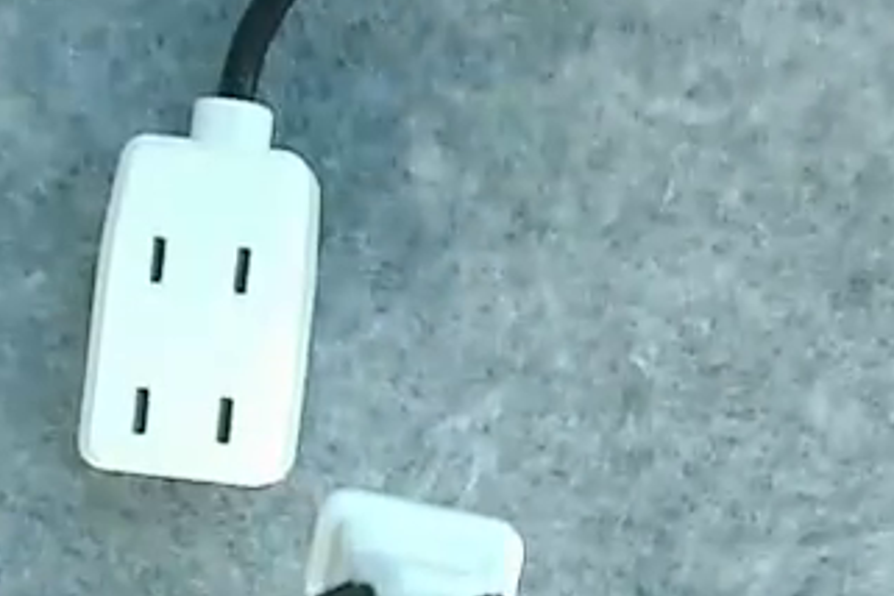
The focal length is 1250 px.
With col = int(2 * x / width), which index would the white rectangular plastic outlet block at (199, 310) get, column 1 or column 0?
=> column 0
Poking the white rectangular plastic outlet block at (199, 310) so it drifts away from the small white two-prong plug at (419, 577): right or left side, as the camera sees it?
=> right
